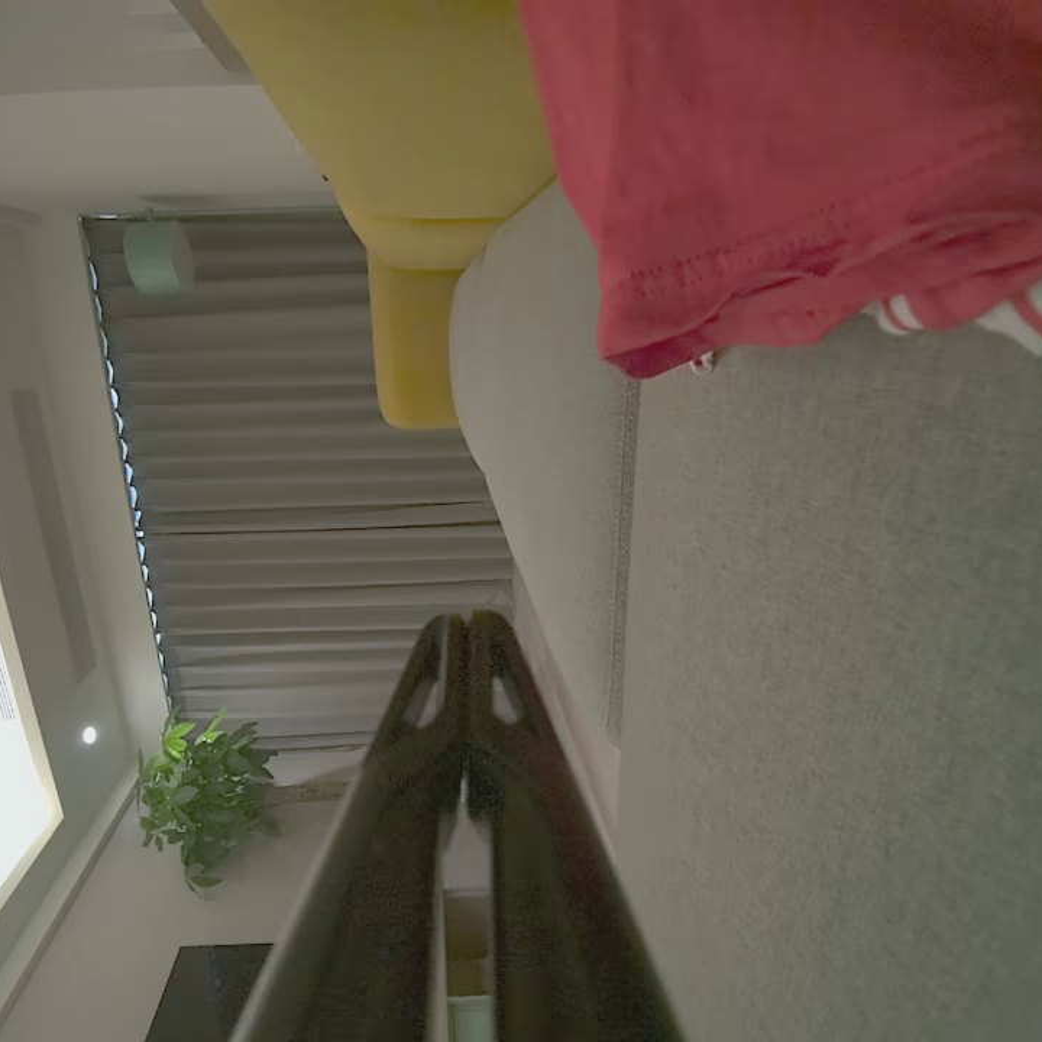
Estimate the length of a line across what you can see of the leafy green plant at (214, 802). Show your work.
Real size ≈ 57.6 cm
Edge pixels: (139, 808), (264, 799)
Apparent size = √((264 - 139)² + (808 - 799)²) = 125 px
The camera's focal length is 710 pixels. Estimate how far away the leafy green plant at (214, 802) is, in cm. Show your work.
Depth = focal length · real size / apparent size = 710 · 57.6 / 125 = 327.2 cm
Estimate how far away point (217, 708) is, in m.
4.184
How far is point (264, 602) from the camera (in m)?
3.970
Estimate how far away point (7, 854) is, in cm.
298.8
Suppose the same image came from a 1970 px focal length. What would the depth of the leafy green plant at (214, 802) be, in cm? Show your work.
Depth = focal length · real size / apparent size = 1970 · 57.6 / 125 = 907.8 cm
